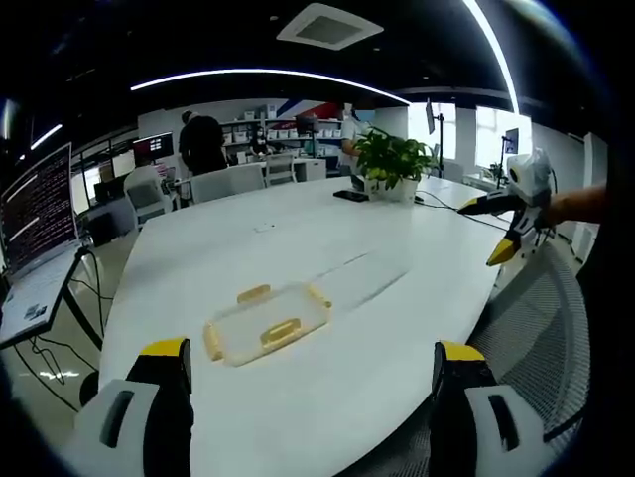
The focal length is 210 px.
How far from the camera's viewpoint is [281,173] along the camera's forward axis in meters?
3.42

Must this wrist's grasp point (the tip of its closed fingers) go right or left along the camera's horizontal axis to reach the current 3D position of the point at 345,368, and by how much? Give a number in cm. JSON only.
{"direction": "right", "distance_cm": 4.1}

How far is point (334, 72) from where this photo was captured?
409.7cm

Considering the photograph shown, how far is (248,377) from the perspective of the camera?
8.53 inches

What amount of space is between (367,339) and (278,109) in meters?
6.65

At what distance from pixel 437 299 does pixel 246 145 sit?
5861 mm

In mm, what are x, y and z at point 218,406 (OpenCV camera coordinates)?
(-112, 189, 172)

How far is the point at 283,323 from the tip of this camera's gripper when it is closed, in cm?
14.9

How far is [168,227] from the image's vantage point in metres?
0.72

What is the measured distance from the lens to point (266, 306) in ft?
1.10

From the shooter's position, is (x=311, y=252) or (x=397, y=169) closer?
(x=311, y=252)

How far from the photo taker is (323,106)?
578.5 cm

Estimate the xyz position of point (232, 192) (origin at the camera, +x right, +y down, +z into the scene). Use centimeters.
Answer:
(-48.2, -31.0, 114.3)

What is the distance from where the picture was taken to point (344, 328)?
11.47 inches

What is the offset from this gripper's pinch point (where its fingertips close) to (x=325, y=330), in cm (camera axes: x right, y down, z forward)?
(1.9, 7.4, 16.5)

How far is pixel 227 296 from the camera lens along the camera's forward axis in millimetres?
356

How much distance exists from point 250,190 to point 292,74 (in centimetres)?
442.3

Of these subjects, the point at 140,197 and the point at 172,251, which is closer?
the point at 172,251

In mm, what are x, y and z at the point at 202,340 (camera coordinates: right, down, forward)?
(-169, 143, 262)

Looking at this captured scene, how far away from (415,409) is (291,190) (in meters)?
1.10

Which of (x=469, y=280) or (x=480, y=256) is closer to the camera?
(x=469, y=280)

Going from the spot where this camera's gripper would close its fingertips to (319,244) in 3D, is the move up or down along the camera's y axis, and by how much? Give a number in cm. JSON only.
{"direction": "up", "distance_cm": 5.1}

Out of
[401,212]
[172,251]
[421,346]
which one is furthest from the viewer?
[401,212]

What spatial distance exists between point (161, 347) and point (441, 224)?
792 mm

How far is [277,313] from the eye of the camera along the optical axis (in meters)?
0.32

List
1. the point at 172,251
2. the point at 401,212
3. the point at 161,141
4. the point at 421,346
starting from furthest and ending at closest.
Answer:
the point at 161,141
the point at 401,212
the point at 172,251
the point at 421,346

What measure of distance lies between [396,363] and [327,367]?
3.54 inches
